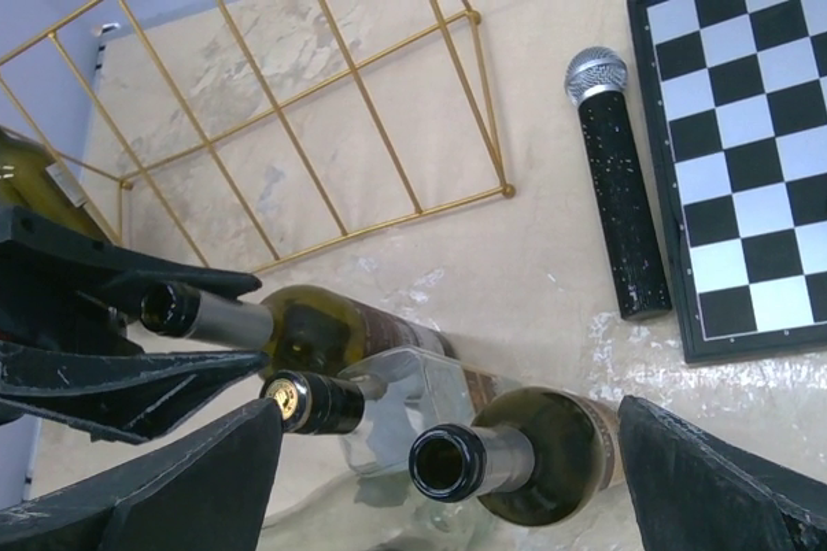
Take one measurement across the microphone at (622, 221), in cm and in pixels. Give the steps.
Actual size ≈ 22.5 cm
Edge pixels: (590, 48), (641, 318)
Size in the image = √((641 − 590)² + (318 − 48)²) = 275 px
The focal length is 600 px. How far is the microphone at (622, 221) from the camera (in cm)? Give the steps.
Depth = focal length × actual size ÷ size in the image = 600 × 22.5 ÷ 275 = 49.1 cm
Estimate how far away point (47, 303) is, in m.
0.283
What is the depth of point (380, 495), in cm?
36.8
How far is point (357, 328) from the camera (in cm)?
38.8
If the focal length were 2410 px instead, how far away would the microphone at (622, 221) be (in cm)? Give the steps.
Depth = focal length × actual size ÷ size in the image = 2410 × 22.5 ÷ 275 = 197.2 cm
